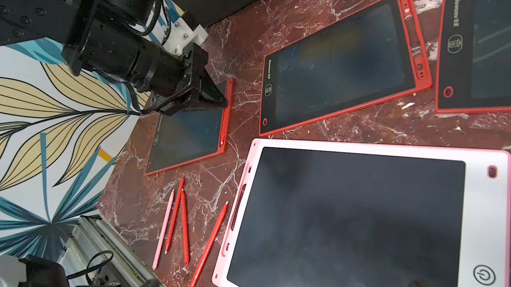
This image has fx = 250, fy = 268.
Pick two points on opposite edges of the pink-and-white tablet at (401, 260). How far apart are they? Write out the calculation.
Physical size: about 28.9 cm
Opposite edges: (220, 251), (509, 266)
Size in the image = sqrt((509 - 220)^2 + (266 - 251)^2) = 289 px
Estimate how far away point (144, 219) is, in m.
0.460
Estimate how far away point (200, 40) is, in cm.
39.9
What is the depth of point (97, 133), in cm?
60.9
